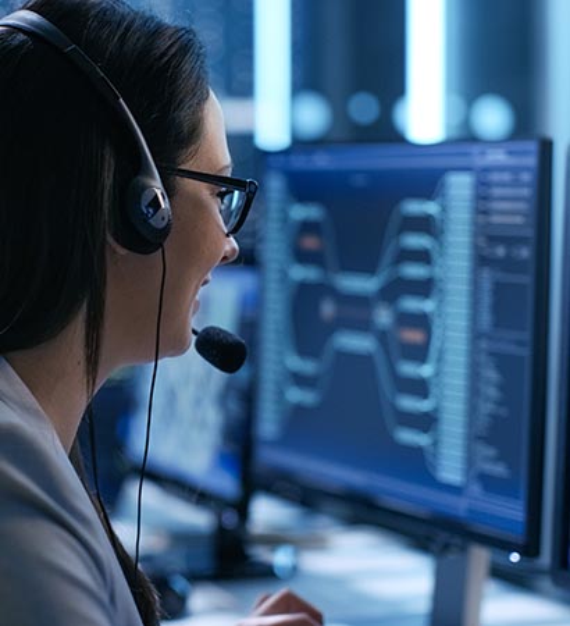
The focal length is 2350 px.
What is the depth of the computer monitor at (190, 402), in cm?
225.5
